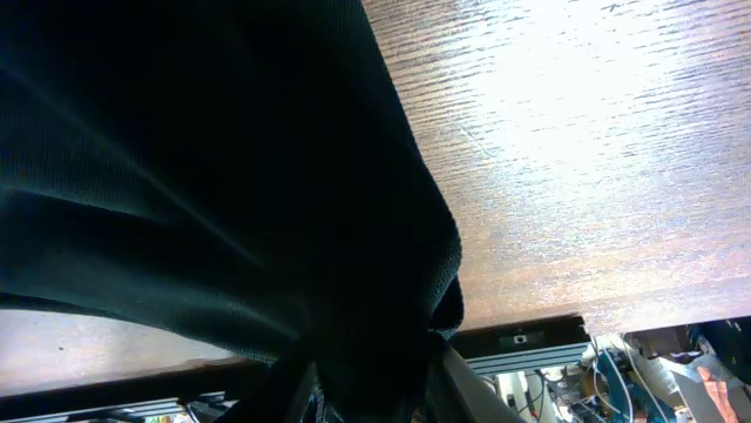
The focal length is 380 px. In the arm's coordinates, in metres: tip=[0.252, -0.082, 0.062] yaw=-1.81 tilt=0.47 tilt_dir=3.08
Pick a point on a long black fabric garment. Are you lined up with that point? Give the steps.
Long black fabric garment: at (225, 215)
Where the gripper would land: (355, 149)
Gap right in the image: about -0.049 m
Gap up in the image: about -0.012 m
Image right, in the arm's axes = (cos(yaw), sin(yaw)) = (cos(-1.81), sin(-1.81)) = (-0.237, -0.972)
Image up, in the arm's axes = (-sin(yaw), cos(yaw)) = (0.972, -0.237)
Move = gap right * image right + gap up * image up = -0.049 * (-0.237, -0.972) + (-0.012) * (0.972, -0.237) = (0.000, 0.050) m
Target = tip + move = (0.252, -0.082) + (0.000, 0.050) = (0.252, -0.032) m
Length of the move = sqrt(0.000^2 + 0.050^2) = 0.050 m
Lined up (within 0.02 m)? 0.050 >= 0.02, so no
